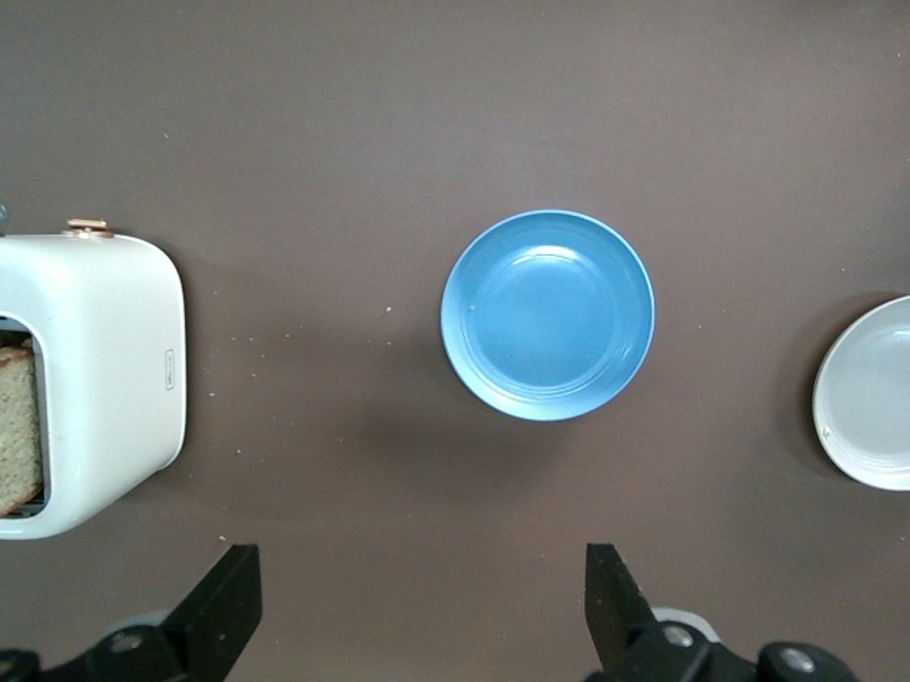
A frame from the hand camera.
Q1. If the gripper sweeps from the far right of the camera view to the far left, does it pass the white toaster after or before passing its current position?
A1. after

Q2. In the picture, is moving to the white toaster from the centre a move away from or towards the right edge?
A2. away from

